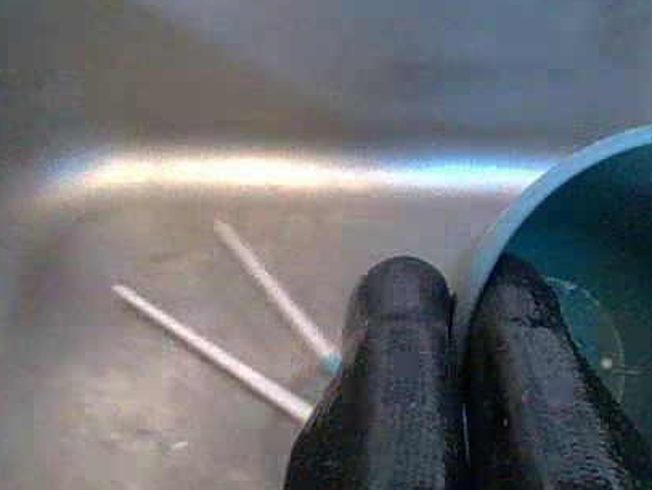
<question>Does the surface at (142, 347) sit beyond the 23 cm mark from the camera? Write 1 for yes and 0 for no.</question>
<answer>1</answer>
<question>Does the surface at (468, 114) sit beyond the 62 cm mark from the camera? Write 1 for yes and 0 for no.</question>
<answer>0</answer>
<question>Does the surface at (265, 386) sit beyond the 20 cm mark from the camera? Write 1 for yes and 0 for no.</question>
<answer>1</answer>
